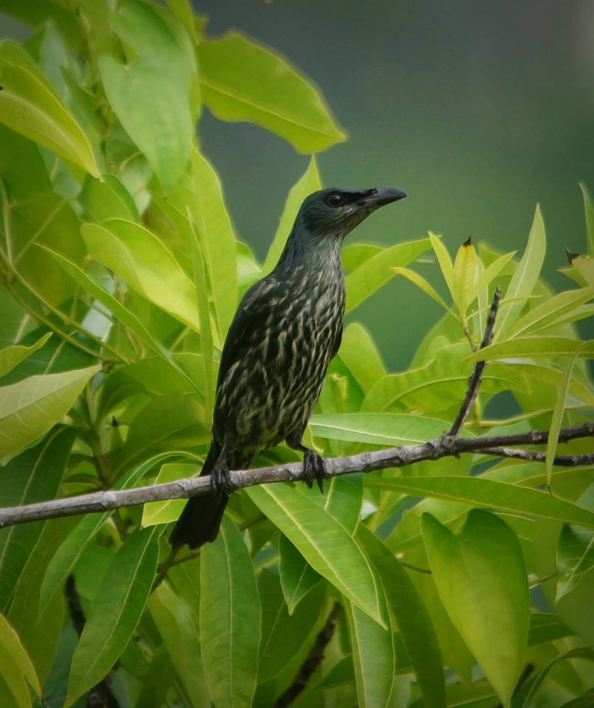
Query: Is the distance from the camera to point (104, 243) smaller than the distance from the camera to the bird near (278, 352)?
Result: yes
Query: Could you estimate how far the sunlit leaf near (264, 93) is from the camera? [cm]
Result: 67.4
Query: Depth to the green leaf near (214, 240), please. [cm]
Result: 61.6
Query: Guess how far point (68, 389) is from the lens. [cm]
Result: 52.2
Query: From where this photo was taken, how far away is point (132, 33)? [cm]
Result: 63.5
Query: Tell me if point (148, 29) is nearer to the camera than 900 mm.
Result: yes
